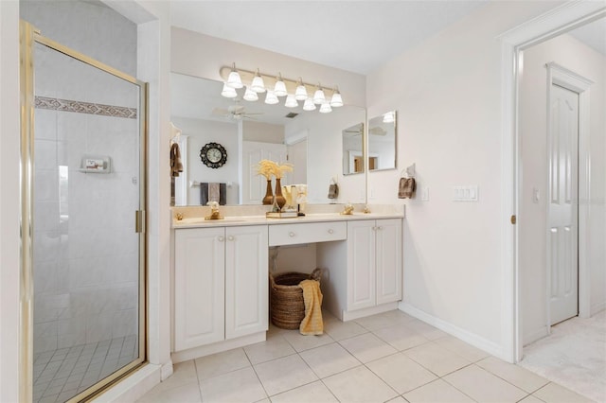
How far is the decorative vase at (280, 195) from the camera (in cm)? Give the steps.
Edges: (275, 179), (282, 207)
Actual size ≈ 25.5 cm
Size in the image = sqrt((282 - 275)^2 + (207 - 179)^2) = 29 px
Focal length ≈ 280 px
Depth = focal length * actual size / size in the image = 280 * 25.5 / 29 = 246.2 cm
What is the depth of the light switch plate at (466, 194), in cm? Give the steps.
Edges: (452, 193), (478, 193)
Actual size ≈ 19.1 cm
Size in the image = 478 - 452 = 26 px
Depth = focal length * actual size / size in the image = 280 * 19.1 / 26 = 205.7 cm
